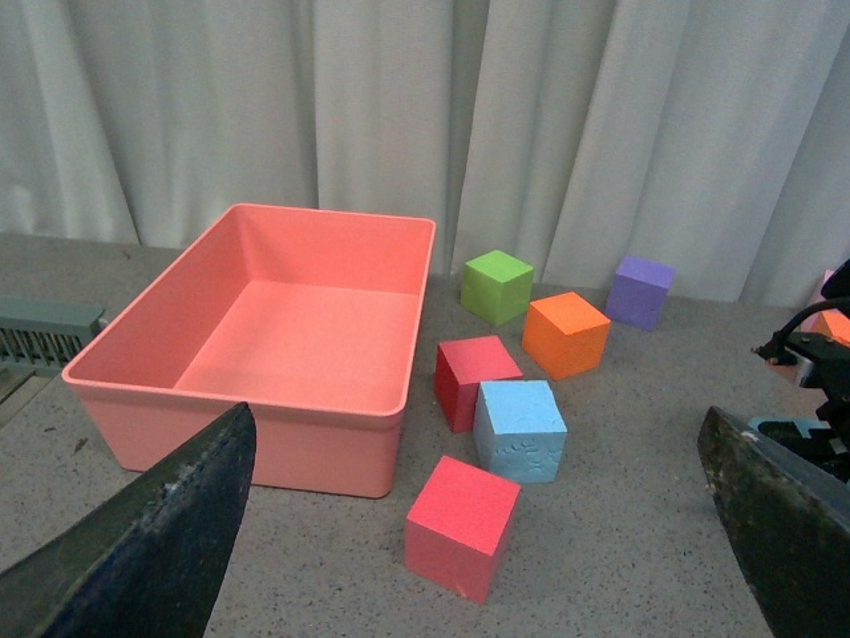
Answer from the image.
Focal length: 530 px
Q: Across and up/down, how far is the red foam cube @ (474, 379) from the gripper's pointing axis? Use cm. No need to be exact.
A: Go 3 centimeters to the right and 20 centimeters down.
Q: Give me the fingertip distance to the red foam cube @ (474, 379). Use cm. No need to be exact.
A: The gap is 35 centimeters.
